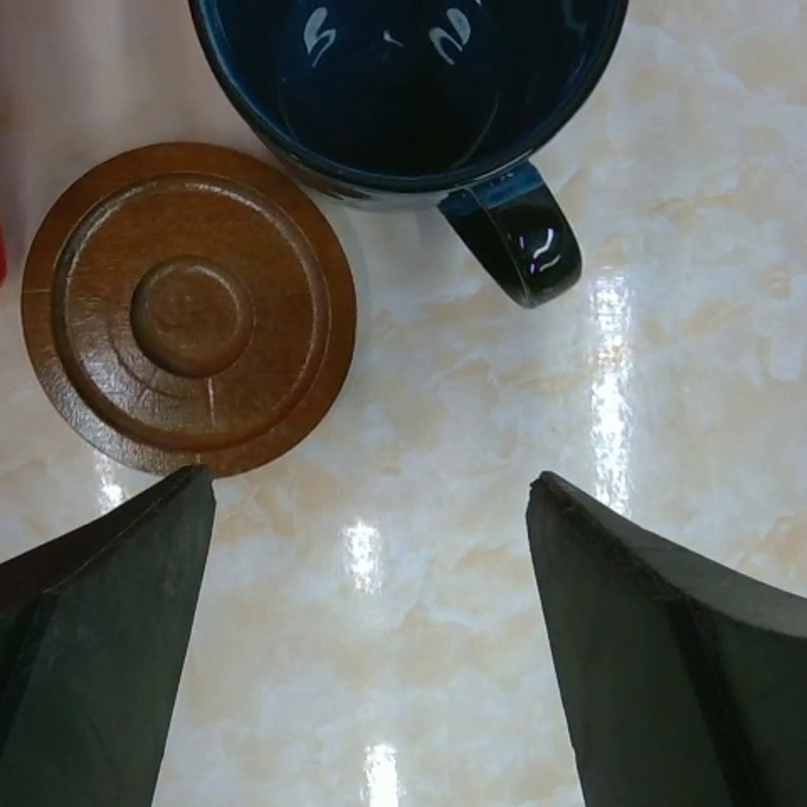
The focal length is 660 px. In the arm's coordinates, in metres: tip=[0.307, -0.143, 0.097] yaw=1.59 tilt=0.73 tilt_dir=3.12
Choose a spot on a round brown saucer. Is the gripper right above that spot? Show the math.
Round brown saucer: pixel (190, 301)
Where the gripper would land: (358, 425)
Error right in the image ≈ -0.055 m
Error up in the image ≈ 0.044 m
Image right, in the arm's axes = (cos(yaw), sin(yaw)) = (cos(1.59), sin(1.59)) = (-0.019, 1.000)
Image up, in the arm's axes = (-sin(yaw), cos(yaw)) = (-1.000, -0.019)
Move = error right · image right + error up · image up = -0.055 · (-0.019, 1.000) + 0.044 · (-1.000, -0.019) = (-0.043, -0.056) m
Goal = tip + move = (0.307, -0.143) + (-0.043, -0.056) = (0.264, -0.199) m
Distance to move = √((-0.043)² + (-0.056)²) = 0.071 m
Lined up (within 0.02 m)? 0.071 ≥ 0.02, so no
